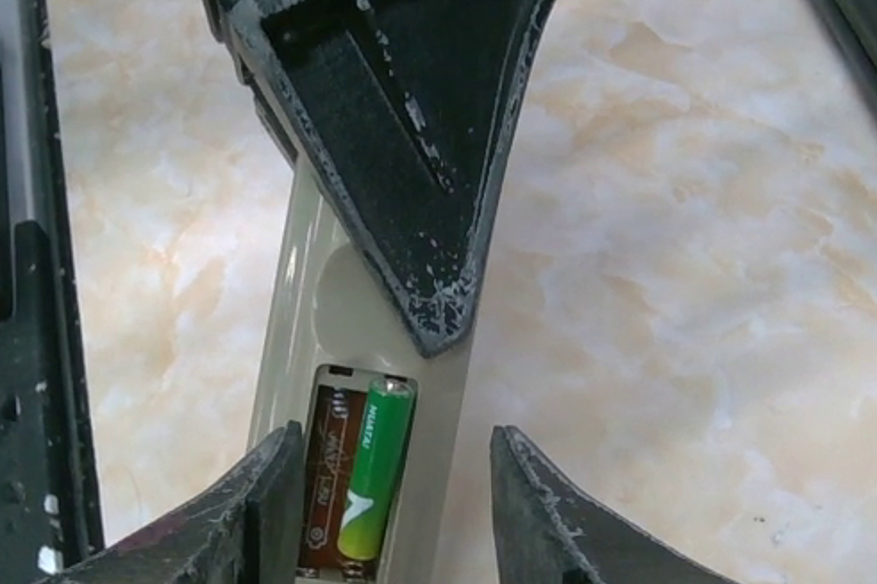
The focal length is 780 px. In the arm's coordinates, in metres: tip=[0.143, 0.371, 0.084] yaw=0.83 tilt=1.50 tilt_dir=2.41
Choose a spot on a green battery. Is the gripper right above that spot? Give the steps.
Green battery: at (388, 404)
Going straight down, the gripper lands at: (419, 525)
Gap right in the picture: about -0.005 m
Gap up in the picture: about 0.019 m
Picture right, in the arm's axes = (cos(yaw), sin(yaw)) = (cos(0.83), sin(0.83)) = (0.675, 0.738)
Picture up, in the arm's axes = (-sin(yaw), cos(yaw)) = (-0.738, 0.675)
Move = gap right * picture right + gap up * picture up = -0.005 * (0.675, 0.738) + 0.019 * (-0.738, 0.675) = (-0.017, 0.009) m
Goal = tip + move = (0.143, 0.371) + (-0.017, 0.009) = (0.126, 0.380) m
Distance to move = sqrt((-0.017)^2 + 0.009^2) = 0.019 m
Lined up (within 0.02 m)? 0.019 < 0.02, so yes
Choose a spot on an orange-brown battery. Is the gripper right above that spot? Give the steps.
Orange-brown battery: at (342, 404)
Going straight down, the gripper lands at: (419, 525)
Gap right in the picture: about -0.015 m
Gap up in the picture: about 0.019 m
Picture right, in the arm's axes = (cos(yaw), sin(yaw)) = (cos(0.83), sin(0.83)) = (0.675, 0.738)
Picture up, in the arm's axes = (-sin(yaw), cos(yaw)) = (-0.738, 0.675)
Move = gap right * picture right + gap up * picture up = -0.015 * (0.675, 0.738) + 0.019 * (-0.738, 0.675) = (-0.024, 0.002) m
Goal = tip + move = (0.143, 0.371) + (-0.024, 0.002) = (0.119, 0.373) m
Distance to move = sqrt((-0.024)^2 + 0.002^2) = 0.024 m
Lined up (within 0.02 m)? 0.024 >= 0.02, so no
